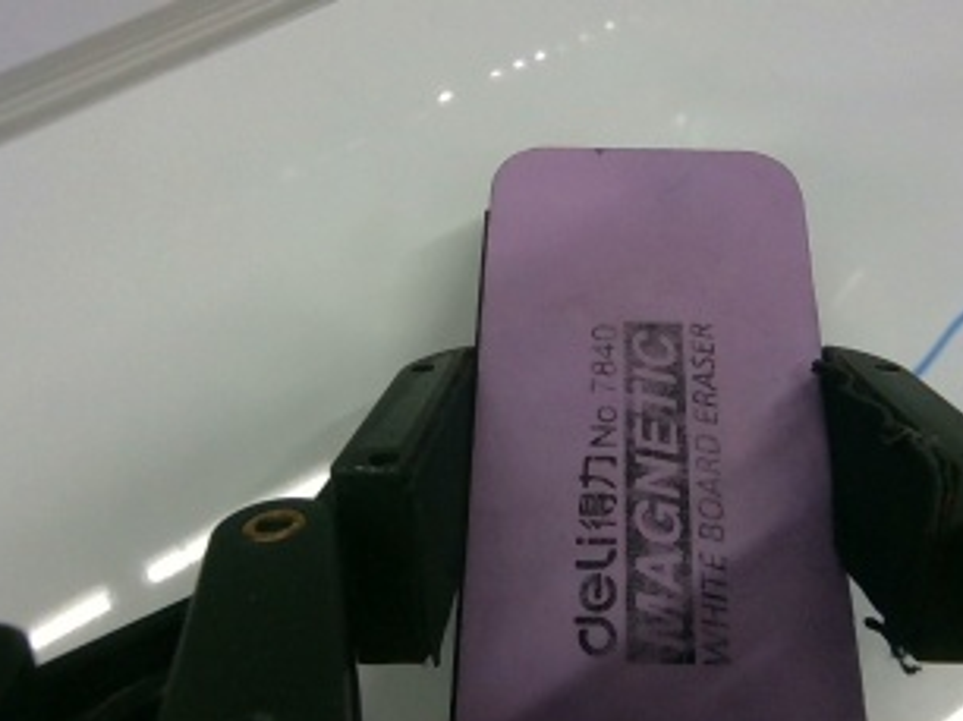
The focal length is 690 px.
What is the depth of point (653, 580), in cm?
8.0
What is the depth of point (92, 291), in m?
0.14
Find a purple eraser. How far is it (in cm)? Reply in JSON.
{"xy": [659, 637], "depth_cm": 7.8}
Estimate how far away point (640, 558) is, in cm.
8.1
